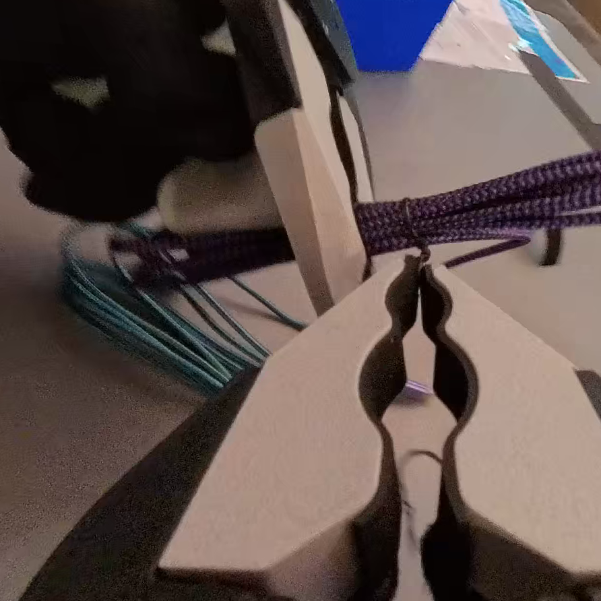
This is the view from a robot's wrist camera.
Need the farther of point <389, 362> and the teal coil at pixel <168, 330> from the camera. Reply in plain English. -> Comparing the teal coil at pixel <168, 330> and point <389, 362>, the more distant object is the teal coil at pixel <168, 330>.
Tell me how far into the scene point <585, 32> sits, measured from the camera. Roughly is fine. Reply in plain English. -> Point <585, 32> has a depth from the camera of 298 centimetres.
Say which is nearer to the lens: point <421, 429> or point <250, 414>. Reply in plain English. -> When point <421, 429> and point <250, 414> are compared by distance to the camera, the closer is point <250, 414>.
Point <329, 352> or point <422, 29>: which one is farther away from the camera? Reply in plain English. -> Between point <329, 352> and point <422, 29>, the object deeper in the scene is point <422, 29>.
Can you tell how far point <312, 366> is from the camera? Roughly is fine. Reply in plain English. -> Point <312, 366> has a depth from the camera of 10 centimetres.
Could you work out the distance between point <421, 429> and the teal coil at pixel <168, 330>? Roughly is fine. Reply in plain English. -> The real-world distance between point <421, 429> and the teal coil at pixel <168, 330> is approximately 13 centimetres.
